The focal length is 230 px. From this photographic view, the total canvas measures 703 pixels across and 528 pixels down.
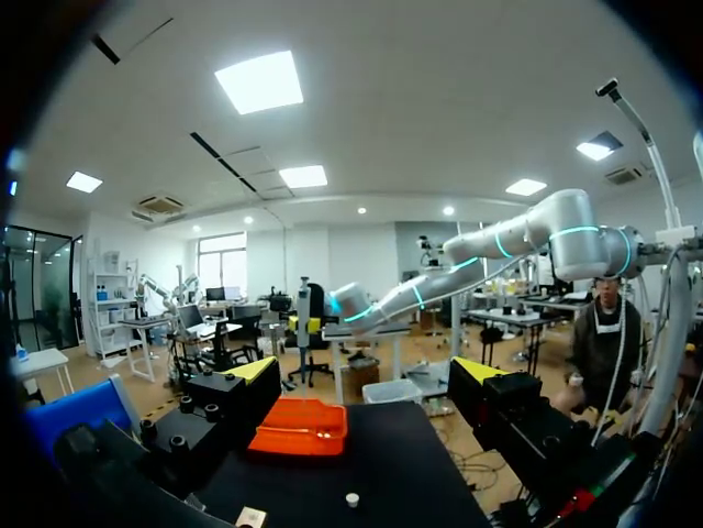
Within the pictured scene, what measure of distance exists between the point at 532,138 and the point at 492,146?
1.795 ft

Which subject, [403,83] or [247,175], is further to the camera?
[247,175]

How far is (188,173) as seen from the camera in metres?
2.158

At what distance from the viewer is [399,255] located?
5.447m

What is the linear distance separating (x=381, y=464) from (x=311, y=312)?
38.7 cm

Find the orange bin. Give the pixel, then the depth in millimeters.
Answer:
(299, 426), 532 millimeters

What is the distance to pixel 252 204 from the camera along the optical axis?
3635 millimetres

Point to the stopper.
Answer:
[352, 498]

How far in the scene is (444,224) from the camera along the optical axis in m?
5.576

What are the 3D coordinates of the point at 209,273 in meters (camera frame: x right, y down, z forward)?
(-4.013, -0.049, 5.184)

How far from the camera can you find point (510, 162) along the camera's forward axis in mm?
2482

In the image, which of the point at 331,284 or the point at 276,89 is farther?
the point at 331,284

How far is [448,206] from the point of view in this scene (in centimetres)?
435.1

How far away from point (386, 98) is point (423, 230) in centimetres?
419.2

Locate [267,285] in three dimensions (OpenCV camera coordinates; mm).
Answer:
(-2224, 241, 5168)

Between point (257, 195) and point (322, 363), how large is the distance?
2820 mm

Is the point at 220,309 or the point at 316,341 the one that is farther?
the point at 220,309

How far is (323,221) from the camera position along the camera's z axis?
511.0 centimetres

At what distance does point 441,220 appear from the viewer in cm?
551.1
